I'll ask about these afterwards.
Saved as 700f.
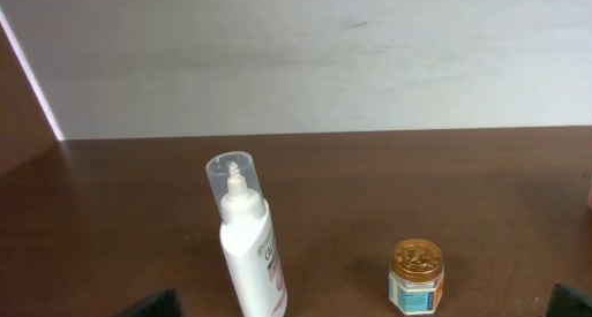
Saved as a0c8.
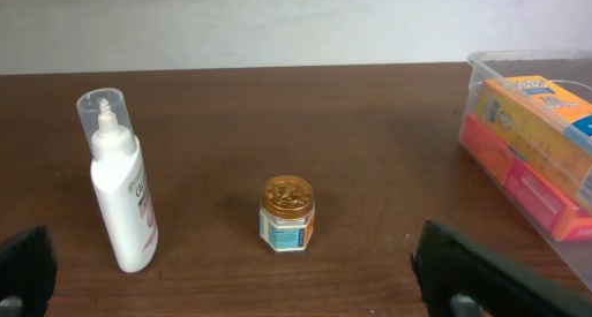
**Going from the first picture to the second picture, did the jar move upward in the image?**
yes

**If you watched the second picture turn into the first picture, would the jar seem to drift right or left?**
right

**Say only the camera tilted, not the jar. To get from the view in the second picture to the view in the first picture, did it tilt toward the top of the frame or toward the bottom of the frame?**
toward the top of the frame

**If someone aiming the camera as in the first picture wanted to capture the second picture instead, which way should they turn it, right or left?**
right

